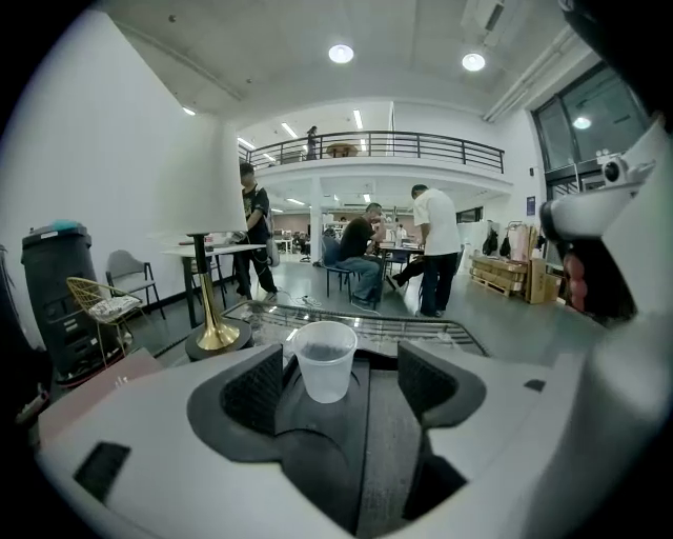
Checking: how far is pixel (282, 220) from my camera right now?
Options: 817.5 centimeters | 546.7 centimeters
817.5 centimeters

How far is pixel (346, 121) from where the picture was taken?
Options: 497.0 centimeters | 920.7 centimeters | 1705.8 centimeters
497.0 centimeters

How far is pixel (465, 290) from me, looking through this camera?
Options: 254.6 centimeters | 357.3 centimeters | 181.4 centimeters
254.6 centimeters

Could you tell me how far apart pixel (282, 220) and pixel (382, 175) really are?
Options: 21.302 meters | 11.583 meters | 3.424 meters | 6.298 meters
6.298 meters

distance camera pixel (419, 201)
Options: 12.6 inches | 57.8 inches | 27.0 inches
57.8 inches

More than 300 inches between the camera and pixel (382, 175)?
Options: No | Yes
No

